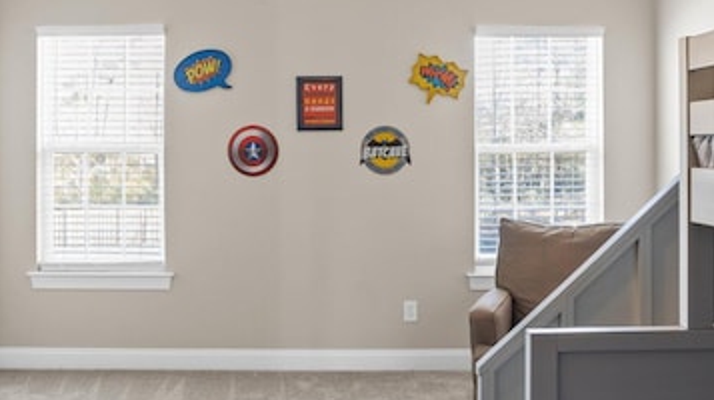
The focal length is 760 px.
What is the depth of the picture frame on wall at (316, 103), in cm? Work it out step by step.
Endpoints: (319, 75), (319, 131)
Actual span ~ 32.5 cm
Span in the image = 131 - 75 = 56 px
Depth = focal length * actual span / span in the image = 760 * 32.5 / 56 = 441.1 cm
